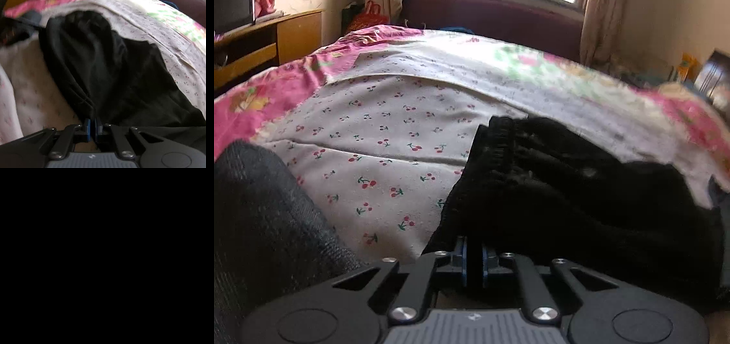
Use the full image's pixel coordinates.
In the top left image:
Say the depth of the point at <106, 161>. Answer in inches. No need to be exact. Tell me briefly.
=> The camera sees the point at <106, 161> at a depth of 2 in.
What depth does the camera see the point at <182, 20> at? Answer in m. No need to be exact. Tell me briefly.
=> From where the picture was taken, the point at <182, 20> is about 0.66 m away.
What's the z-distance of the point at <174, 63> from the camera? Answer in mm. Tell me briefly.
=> The point at <174, 63> has a depth from the camera of 317 mm.
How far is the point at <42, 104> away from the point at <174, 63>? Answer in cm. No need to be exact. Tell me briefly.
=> distance from the point at <42, 104> to the point at <174, 63> is roughly 36 cm
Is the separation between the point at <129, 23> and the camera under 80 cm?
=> yes
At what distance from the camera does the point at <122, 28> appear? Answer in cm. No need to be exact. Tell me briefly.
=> The range from the camera to the point at <122, 28> is 40 cm.
